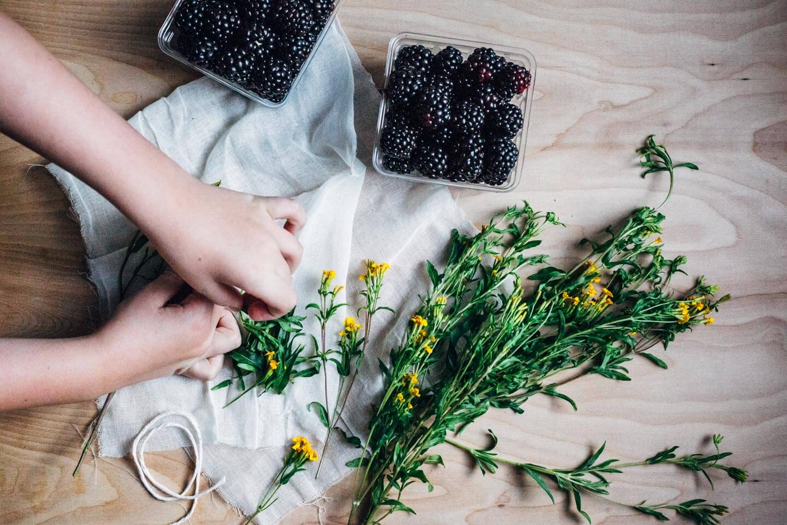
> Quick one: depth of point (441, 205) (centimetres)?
51.0 centimetres
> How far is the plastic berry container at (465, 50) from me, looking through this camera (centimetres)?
50.8 centimetres
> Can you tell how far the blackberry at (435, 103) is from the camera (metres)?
0.461 metres
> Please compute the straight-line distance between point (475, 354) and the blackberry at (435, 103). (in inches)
6.7 inches
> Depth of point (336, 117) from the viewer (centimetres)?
50.7 centimetres
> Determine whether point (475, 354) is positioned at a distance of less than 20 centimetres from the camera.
no
